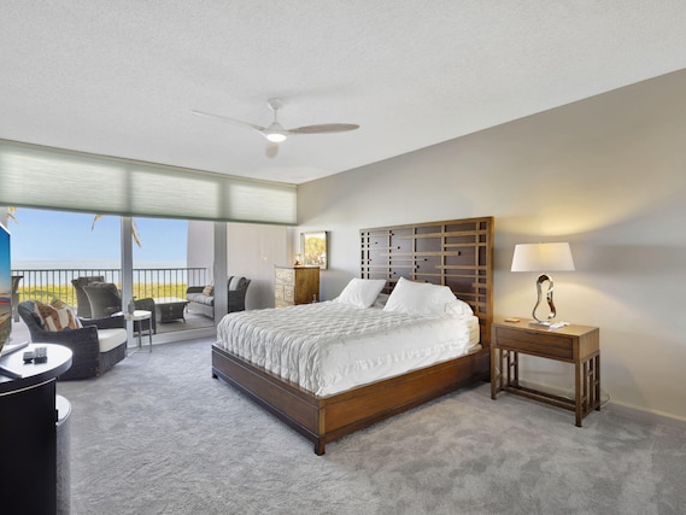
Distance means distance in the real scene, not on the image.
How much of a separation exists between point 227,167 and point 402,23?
4.24m

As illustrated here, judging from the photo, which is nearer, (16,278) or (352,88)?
(352,88)

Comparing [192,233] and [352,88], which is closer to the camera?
[352,88]

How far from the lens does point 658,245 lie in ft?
9.90

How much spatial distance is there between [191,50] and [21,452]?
99.8 inches

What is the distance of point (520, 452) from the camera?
2.59 m

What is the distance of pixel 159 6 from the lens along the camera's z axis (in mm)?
2152

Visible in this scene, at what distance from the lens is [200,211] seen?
6.17 metres

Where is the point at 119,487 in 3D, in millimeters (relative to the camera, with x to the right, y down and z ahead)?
(-1372, 1417, 2254)

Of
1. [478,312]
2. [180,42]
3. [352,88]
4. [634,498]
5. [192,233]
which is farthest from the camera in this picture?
[192,233]

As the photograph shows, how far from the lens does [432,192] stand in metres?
4.83

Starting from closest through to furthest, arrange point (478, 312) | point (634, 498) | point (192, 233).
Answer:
point (634, 498), point (478, 312), point (192, 233)

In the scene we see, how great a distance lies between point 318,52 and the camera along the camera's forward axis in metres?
2.64

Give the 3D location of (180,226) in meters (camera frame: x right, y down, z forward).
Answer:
(-2.73, -0.53, 6.15)

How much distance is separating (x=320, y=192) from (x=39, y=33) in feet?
15.3

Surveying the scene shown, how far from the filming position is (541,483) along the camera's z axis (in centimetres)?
225

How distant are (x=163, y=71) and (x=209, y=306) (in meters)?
4.43

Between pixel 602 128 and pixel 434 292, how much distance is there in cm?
226

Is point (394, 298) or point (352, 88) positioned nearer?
point (352, 88)

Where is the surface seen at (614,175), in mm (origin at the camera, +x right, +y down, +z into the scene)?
(2444, -738, 3260)

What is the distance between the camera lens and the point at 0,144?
4.56m

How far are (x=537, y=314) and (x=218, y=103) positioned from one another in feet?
12.5

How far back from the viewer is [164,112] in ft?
12.1
